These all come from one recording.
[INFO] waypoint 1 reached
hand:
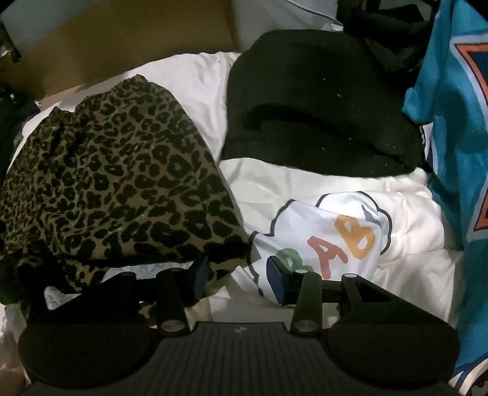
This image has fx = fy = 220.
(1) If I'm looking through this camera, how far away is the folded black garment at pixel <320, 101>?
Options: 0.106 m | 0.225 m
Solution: 0.225 m
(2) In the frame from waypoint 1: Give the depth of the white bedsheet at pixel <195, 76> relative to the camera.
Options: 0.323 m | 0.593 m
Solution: 0.323 m
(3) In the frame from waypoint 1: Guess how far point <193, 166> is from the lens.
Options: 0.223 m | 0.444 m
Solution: 0.223 m
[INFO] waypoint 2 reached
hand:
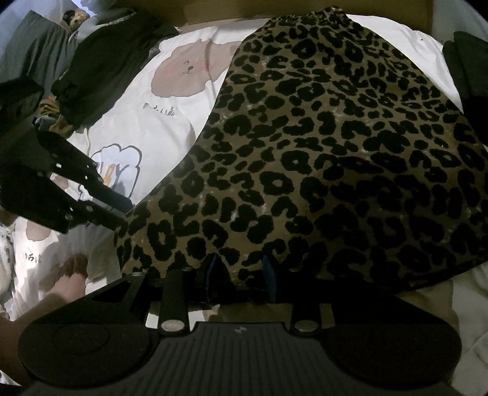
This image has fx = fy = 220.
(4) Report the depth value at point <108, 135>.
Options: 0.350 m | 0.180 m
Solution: 0.350 m
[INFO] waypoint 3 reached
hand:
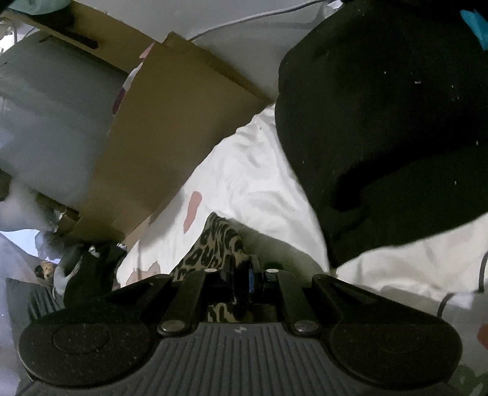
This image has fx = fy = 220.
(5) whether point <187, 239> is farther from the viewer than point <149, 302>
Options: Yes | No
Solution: Yes
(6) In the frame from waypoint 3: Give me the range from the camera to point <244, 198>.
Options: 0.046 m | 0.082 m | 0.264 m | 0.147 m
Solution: 0.264 m
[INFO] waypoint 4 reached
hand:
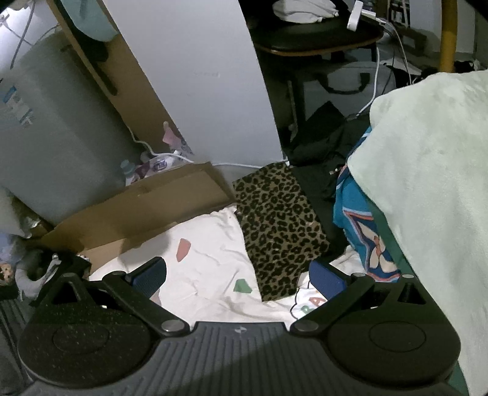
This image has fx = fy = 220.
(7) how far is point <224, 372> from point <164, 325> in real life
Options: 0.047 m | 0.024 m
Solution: 0.024 m
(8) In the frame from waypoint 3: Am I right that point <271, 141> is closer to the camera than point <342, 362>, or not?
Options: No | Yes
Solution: No
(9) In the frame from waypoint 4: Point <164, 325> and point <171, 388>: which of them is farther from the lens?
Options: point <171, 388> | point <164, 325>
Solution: point <164, 325>
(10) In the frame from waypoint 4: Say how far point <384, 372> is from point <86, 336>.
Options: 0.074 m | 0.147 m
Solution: 0.074 m
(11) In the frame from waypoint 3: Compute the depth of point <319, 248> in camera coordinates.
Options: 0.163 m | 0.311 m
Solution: 0.163 m
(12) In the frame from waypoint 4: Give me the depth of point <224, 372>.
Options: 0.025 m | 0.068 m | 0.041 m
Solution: 0.041 m
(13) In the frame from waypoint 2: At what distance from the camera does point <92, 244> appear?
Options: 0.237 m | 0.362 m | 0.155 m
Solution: 0.237 m
